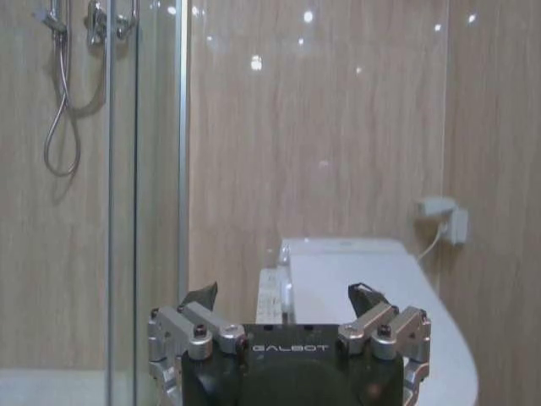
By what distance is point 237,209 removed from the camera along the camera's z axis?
3.646 feet

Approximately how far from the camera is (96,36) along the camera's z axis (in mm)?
1012

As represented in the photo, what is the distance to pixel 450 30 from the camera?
3.590 ft

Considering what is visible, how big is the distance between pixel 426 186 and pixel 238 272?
81.0 centimetres

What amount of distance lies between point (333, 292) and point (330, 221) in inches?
17.82

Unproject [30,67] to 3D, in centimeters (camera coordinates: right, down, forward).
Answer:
(-95.5, -41.9, 108.6)

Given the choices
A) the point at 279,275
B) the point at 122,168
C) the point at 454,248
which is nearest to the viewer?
the point at 122,168

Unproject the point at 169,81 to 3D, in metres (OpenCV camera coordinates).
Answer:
(-0.395, -0.365, 1.052)

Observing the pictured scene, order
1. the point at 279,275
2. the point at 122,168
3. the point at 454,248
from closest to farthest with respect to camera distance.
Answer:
the point at 122,168
the point at 279,275
the point at 454,248

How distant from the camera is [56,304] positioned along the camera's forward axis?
1088mm

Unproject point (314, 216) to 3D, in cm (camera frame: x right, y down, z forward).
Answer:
(16.8, 2.6, 111.8)

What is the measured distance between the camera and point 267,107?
3.619 ft

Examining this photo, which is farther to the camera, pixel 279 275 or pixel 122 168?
pixel 279 275

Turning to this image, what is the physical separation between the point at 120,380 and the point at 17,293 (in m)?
0.714

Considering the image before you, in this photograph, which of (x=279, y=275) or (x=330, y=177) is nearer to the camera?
(x=279, y=275)

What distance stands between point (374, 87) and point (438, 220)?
46.1 cm

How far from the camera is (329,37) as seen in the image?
110.3 cm

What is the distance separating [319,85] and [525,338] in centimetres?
88.8

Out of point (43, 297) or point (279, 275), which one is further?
point (43, 297)

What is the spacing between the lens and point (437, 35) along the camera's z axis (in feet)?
3.665

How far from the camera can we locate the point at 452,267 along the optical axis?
1059 mm

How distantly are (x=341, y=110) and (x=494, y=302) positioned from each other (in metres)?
0.712

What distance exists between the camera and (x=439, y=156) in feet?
3.666
